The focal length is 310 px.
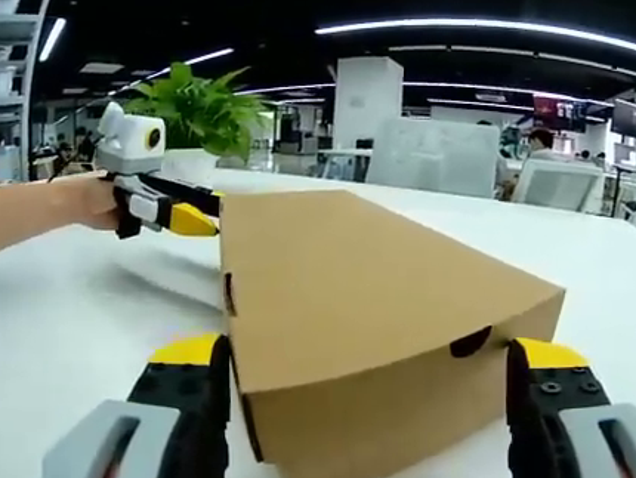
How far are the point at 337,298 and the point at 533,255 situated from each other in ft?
1.444

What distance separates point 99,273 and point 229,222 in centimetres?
24.4

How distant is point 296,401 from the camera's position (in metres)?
0.084

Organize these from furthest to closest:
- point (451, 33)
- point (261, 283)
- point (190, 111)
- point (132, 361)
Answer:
point (451, 33)
point (190, 111)
point (132, 361)
point (261, 283)

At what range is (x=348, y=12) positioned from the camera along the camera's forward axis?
309.1 cm

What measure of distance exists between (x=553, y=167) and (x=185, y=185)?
1.060m

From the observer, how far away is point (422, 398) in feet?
0.331

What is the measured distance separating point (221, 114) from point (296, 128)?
15.083ft

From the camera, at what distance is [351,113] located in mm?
4606

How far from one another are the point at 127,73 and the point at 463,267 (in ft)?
21.031

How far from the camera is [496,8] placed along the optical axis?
2260mm

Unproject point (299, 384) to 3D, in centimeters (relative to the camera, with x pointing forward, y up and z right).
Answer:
(8.3, -4.2, -0.6)

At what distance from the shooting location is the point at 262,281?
145 millimetres

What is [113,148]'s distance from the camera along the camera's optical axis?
26.8 centimetres

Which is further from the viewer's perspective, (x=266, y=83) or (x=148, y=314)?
(x=266, y=83)

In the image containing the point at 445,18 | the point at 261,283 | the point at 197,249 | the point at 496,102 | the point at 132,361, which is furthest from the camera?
the point at 496,102

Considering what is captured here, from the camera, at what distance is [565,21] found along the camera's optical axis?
198.2cm

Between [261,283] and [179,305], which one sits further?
[179,305]

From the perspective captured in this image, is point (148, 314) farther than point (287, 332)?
Yes

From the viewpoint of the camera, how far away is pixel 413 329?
10.7cm

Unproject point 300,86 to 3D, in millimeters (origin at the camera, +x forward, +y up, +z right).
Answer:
(4831, 2561, -339)

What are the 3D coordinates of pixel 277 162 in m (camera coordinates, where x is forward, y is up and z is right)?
(5.106, 1.278, -0.698)

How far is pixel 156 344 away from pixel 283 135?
16.971 feet
